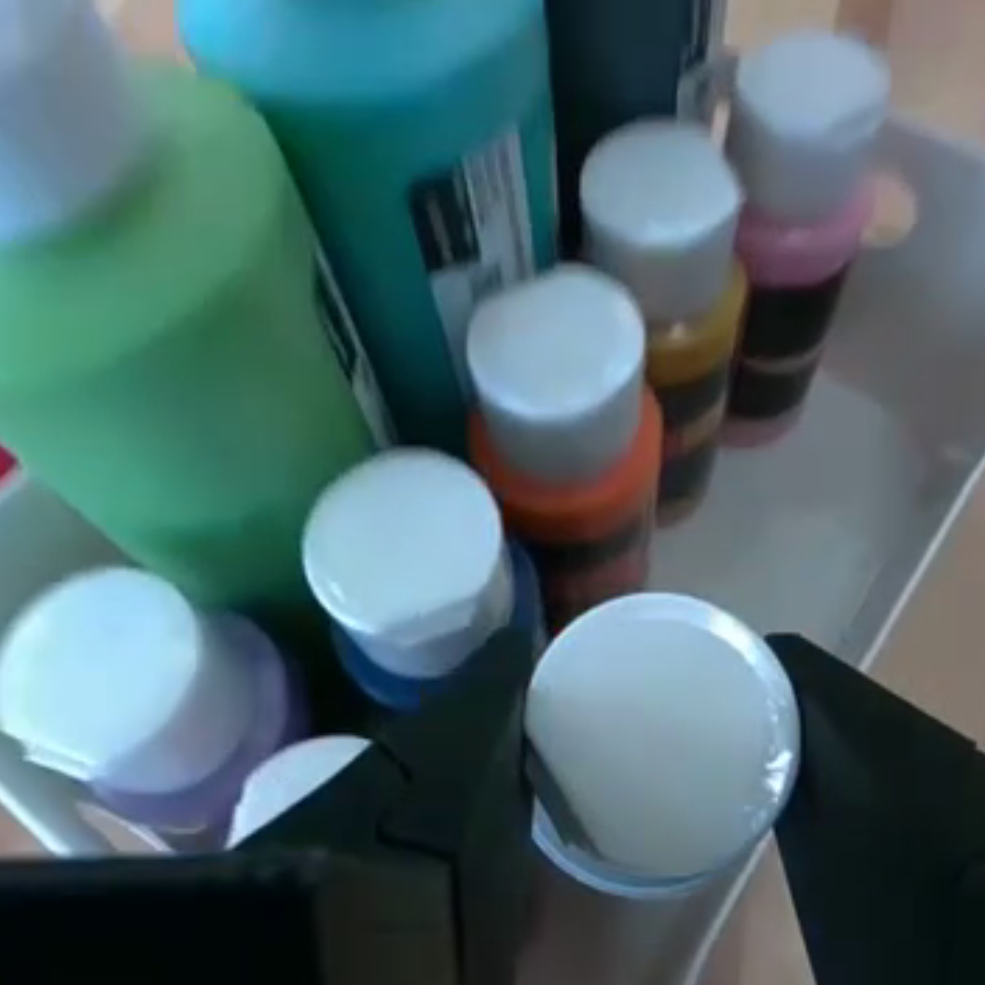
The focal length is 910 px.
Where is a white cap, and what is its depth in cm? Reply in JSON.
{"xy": [658, 734], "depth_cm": 8.9}
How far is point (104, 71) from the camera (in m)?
0.087
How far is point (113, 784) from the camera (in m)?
0.116
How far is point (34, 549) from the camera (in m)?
0.156
